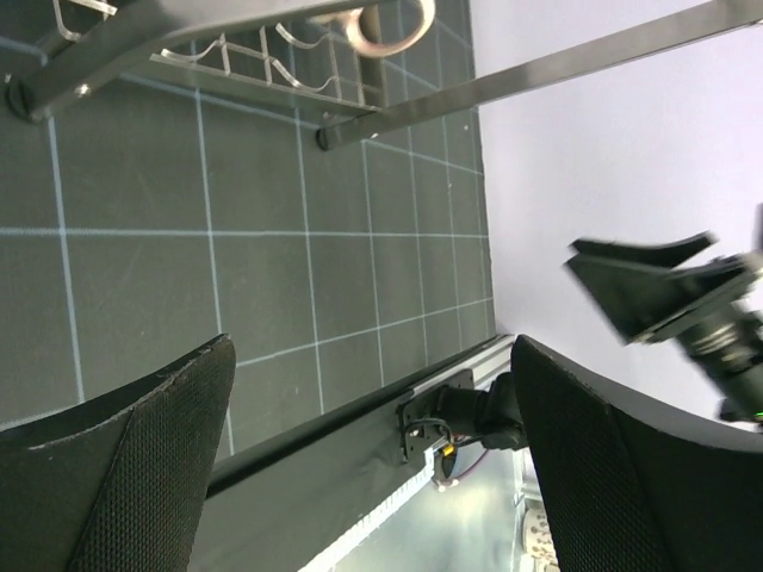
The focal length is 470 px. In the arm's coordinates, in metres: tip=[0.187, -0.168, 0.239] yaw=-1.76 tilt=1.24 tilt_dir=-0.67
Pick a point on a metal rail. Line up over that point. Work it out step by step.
Metal rail: at (496, 84)
Going straight down, the gripper lands at: (68, 343)
Offset right in the image ≈ 0.208 m
Offset up in the image ≈ 0.200 m
Image right, in the arm's axes = (cos(yaw), sin(yaw)) = (cos(-1.76), sin(-1.76)) = (-0.188, -0.982)
Image up, in the arm's axes = (-sin(yaw), cos(yaw)) = (0.982, -0.188)
Move = offset right * image right + offset up * image up = 0.208 * (-0.188, -0.982) + 0.200 * (0.982, -0.188) = (0.157, -0.242) m
New position = tip + move = (0.187, -0.168) + (0.157, -0.242) = (0.344, -0.410) m
Distance to move = sqrt(0.157^2 + (-0.242)^2) = 0.288 m
Lined up to begin with (within 0.02 m)? 0.288 >= 0.02, so no
